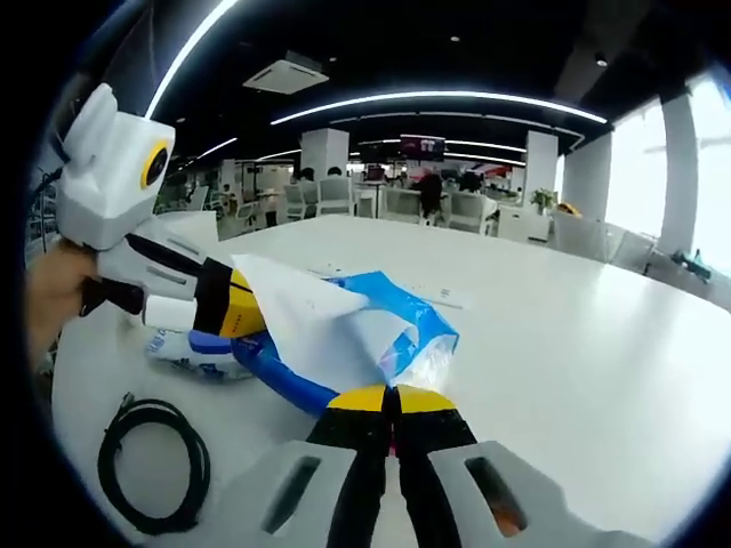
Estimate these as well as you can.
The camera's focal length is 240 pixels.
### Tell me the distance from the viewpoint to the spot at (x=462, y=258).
0.572 m

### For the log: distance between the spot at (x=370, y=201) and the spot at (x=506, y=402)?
3.260 m

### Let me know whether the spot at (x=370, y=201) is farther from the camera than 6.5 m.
nope

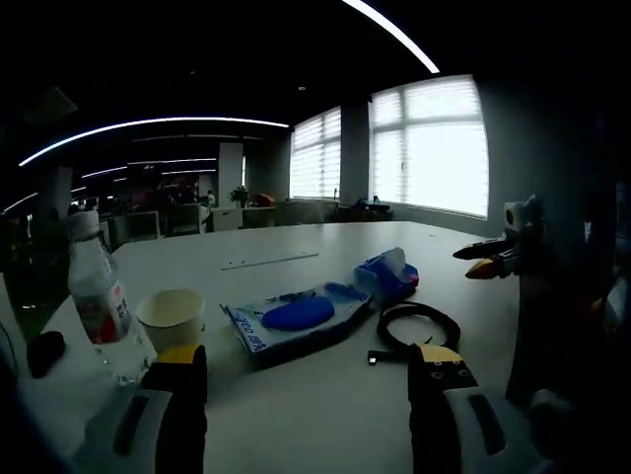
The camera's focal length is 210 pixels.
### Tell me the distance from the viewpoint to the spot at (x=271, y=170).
5.190 m

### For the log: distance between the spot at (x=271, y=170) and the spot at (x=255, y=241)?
4.921 m

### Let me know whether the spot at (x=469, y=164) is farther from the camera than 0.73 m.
yep

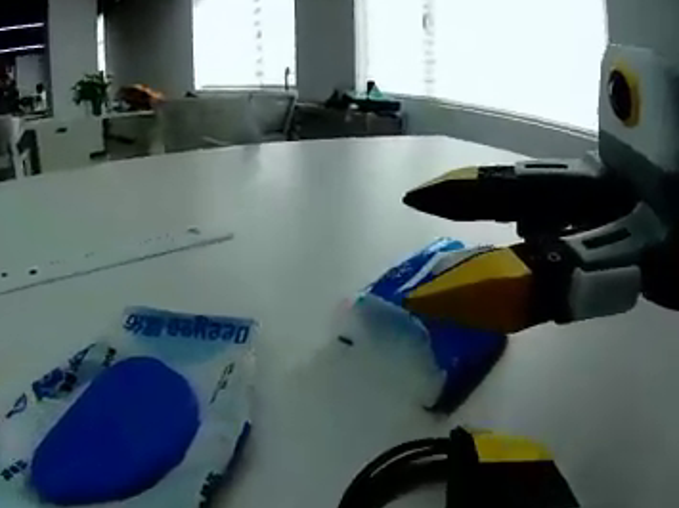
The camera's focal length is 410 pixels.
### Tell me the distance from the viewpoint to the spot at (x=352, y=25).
2.532 m

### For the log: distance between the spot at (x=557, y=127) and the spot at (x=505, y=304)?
2.133 m

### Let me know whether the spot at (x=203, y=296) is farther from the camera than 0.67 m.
nope

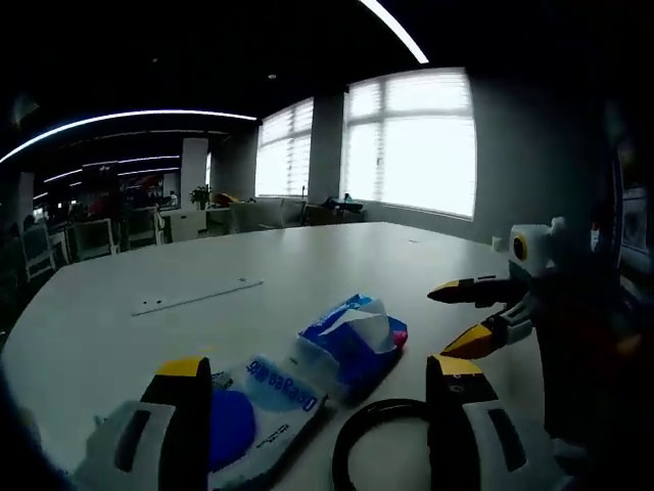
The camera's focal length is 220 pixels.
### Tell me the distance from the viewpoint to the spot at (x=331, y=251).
0.800 m

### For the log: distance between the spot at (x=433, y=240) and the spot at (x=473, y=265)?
0.521 m

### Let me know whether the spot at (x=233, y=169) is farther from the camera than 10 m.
nope

